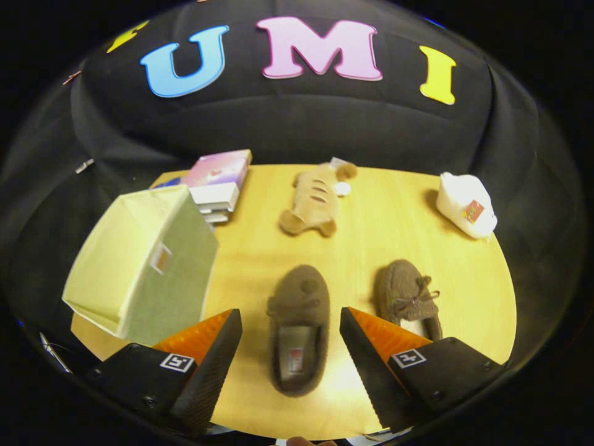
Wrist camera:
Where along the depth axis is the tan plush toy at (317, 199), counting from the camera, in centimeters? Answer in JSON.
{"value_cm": 41.1}

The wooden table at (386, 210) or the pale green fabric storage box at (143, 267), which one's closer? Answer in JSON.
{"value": "pale green fabric storage box"}

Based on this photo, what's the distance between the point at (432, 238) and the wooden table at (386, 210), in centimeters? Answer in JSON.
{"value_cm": 13.8}

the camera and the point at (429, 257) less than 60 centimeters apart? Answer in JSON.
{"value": true}

